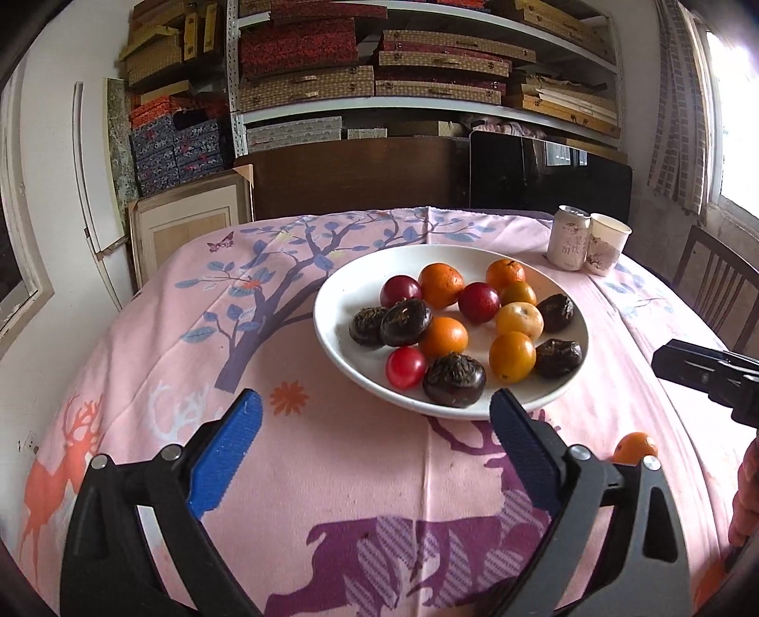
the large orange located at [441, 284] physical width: 42 millimeters.
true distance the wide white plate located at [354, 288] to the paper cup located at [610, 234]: 375 millimeters.
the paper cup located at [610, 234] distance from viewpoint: 312 millimeters.
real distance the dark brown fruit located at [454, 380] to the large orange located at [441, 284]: 116 millimeters.
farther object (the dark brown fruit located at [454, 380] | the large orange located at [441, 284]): The large orange.
